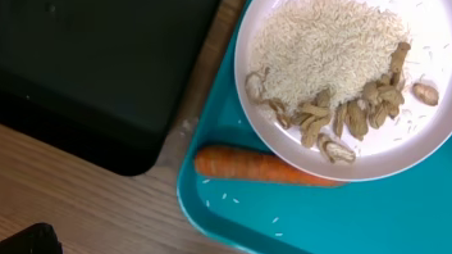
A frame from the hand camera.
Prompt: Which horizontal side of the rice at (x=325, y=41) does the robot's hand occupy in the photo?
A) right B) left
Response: B)

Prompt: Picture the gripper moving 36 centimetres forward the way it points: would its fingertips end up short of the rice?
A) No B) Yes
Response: A)

